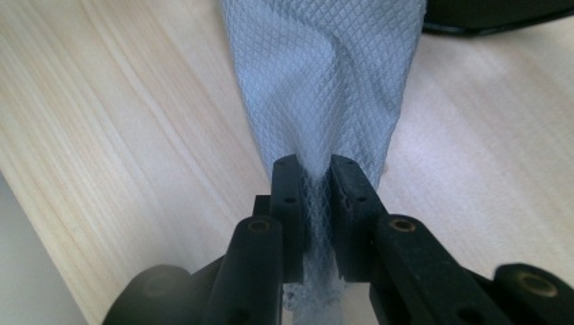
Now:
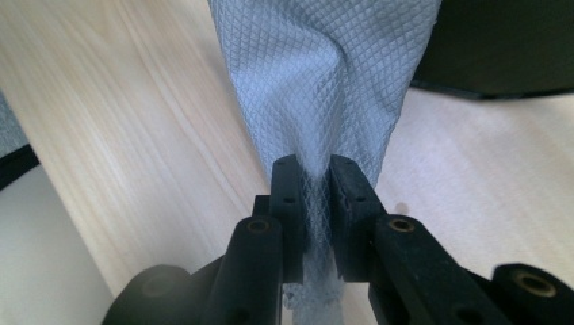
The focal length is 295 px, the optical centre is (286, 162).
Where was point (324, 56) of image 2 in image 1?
moved
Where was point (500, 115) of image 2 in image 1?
[491, 53]
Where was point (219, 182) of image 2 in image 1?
[173, 144]
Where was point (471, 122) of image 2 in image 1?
[458, 62]
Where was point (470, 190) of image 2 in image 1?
[458, 141]
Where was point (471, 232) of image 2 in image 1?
[461, 189]
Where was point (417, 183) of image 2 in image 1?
[397, 136]
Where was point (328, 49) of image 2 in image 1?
moved
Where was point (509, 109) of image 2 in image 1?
[502, 45]
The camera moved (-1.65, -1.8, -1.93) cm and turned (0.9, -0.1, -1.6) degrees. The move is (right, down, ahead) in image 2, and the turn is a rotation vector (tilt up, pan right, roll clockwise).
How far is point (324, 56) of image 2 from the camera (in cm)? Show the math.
Match in image 1: it moved, so can't triangulate
Estimated depth: about 9.8 cm
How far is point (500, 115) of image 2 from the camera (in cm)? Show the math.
Match in image 1: (491, 53)
Lens distortion: small
Without the rotation = (491, 53) rotated by (-0.9, 0.1, 1.6) degrees = (494, 64)
Parallax in y = 64 - 115 = -51 px
Pixels from centre = 64 - 162 = -98 px
Depth = (focal length * move down - pixels from centre * move ahead) / parallax = (295 * (-1.8) - (-98) * (-1.93)) / (-51) = (-531 - 189.14) / (-51) = -720.14 / (-51) = 14.1 cm
